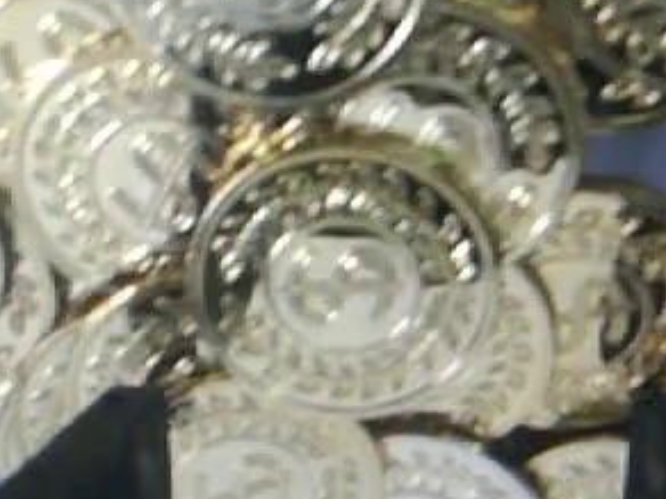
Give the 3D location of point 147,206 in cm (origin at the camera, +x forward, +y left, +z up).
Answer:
(12.7, 2.1, 0.5)

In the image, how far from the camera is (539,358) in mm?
132

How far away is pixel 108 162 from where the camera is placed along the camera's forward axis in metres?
0.126

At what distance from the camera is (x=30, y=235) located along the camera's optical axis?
0.436ft

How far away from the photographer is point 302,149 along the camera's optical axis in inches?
4.72

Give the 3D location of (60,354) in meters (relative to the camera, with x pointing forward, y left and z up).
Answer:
(0.139, 0.033, -0.012)

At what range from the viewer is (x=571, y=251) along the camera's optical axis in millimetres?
125

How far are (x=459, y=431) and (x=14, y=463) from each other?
57mm

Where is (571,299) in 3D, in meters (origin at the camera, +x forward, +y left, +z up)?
(0.128, -0.027, -0.006)

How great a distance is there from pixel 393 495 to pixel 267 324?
0.029 m

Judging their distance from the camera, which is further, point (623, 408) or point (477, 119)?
point (623, 408)

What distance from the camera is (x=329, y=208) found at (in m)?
0.122

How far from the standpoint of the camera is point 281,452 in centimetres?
13.9

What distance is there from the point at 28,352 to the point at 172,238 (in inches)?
1.00

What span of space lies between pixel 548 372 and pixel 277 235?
3.7 cm

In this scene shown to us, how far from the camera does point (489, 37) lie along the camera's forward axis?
0.364ft

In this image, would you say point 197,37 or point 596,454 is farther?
point 596,454

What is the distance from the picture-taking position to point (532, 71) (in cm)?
11.2
